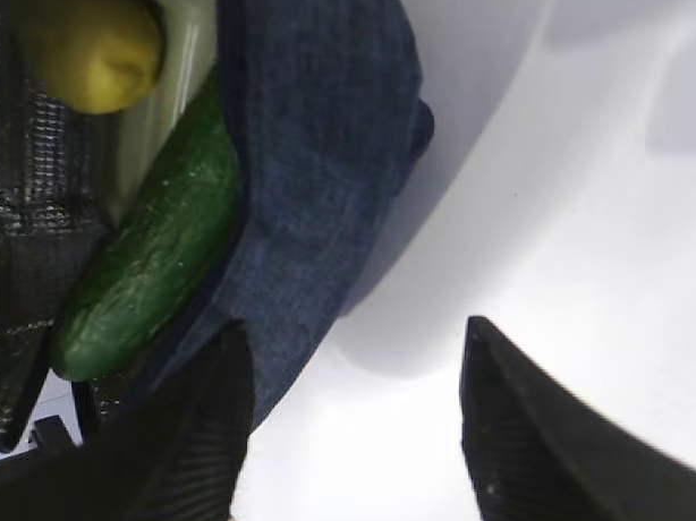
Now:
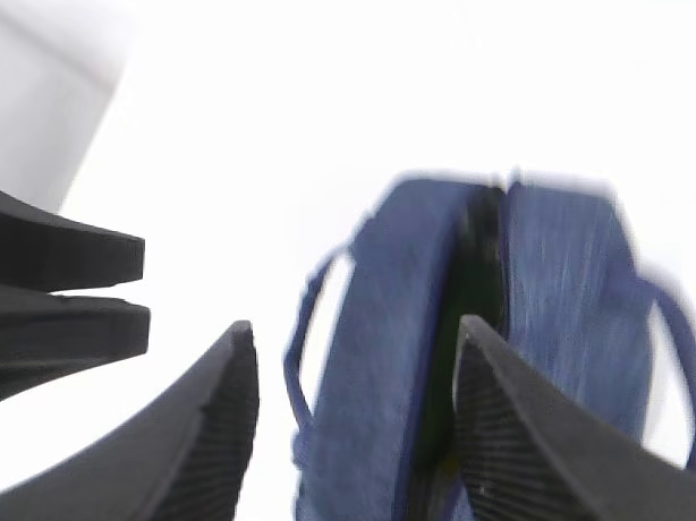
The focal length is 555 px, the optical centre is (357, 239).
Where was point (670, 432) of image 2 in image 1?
out of view
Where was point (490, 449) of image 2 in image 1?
on the gripper
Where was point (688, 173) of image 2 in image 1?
out of view
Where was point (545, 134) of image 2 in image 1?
out of view
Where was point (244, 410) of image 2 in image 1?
on the gripper
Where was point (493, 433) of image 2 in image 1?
on the gripper
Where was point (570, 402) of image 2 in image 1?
on the gripper
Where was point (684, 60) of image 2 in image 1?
out of view
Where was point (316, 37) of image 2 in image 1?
out of view
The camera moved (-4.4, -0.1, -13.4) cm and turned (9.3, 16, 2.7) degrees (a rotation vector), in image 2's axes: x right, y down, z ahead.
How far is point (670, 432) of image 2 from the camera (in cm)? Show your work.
In image 1: out of view, so can't triangulate
Depth ~ 27.3 cm
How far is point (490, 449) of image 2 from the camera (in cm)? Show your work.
In image 1: it moves with the camera, so can't triangulate
Depth ~ 9.2 cm
